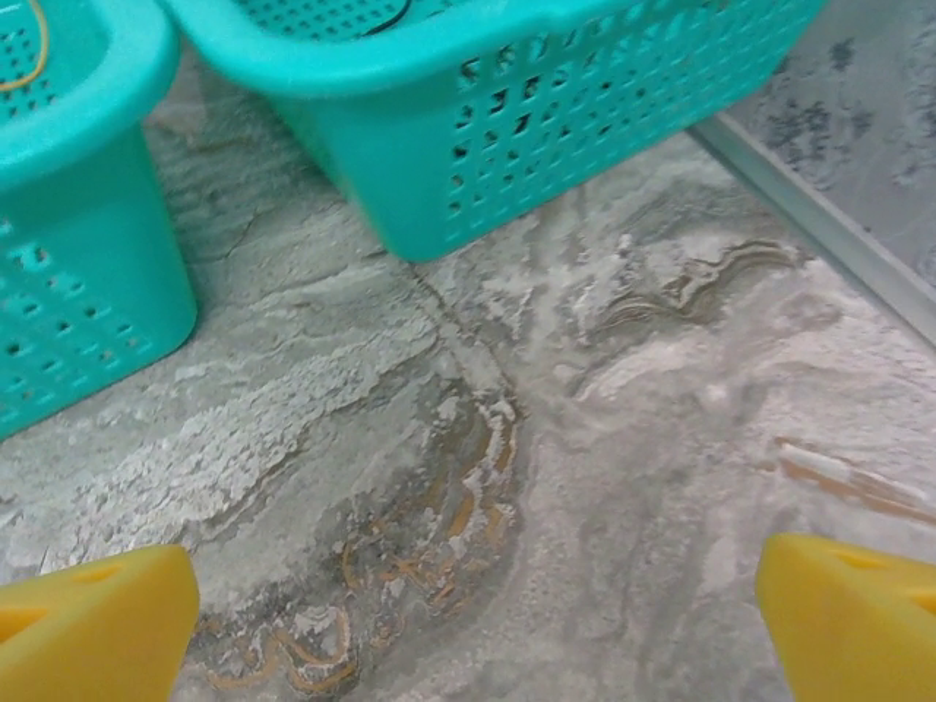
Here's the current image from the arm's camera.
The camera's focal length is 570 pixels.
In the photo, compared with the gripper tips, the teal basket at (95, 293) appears higher.
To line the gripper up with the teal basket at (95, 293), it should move 101 millimetres to the left and 22 millimetres up.
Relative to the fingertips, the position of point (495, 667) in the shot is lower.
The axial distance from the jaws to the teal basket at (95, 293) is 74 millimetres.
